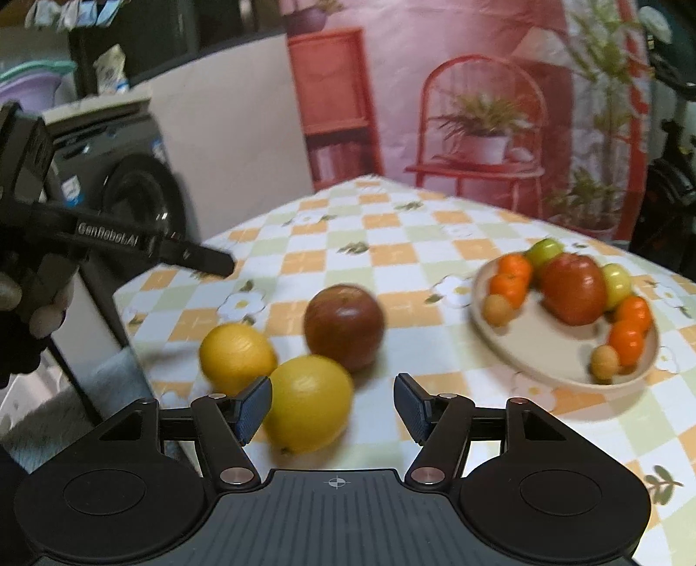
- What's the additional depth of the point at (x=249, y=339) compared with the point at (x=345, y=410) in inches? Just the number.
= 1.5
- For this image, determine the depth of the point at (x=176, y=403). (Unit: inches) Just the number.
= 9.4
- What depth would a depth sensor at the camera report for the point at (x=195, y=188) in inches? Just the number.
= 48.5
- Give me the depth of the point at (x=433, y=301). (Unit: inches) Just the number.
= 12.0
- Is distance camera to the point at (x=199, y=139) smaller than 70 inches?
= Yes
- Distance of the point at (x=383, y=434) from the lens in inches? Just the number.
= 7.8
